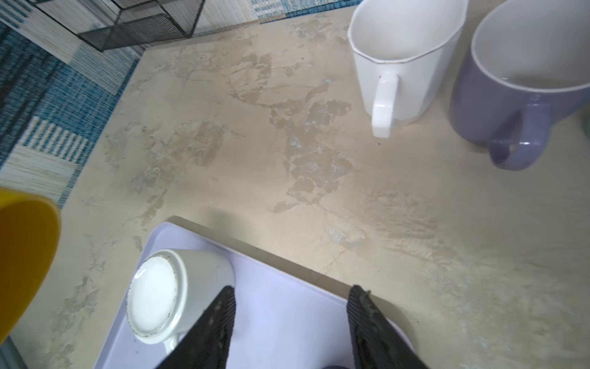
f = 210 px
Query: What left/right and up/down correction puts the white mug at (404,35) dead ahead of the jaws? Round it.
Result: 12 cm to the right / 12 cm up
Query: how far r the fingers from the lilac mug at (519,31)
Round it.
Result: 27 cm
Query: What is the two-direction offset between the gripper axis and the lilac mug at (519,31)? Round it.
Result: 20 cm to the right / 12 cm up
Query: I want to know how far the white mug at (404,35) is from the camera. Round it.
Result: 21 cm
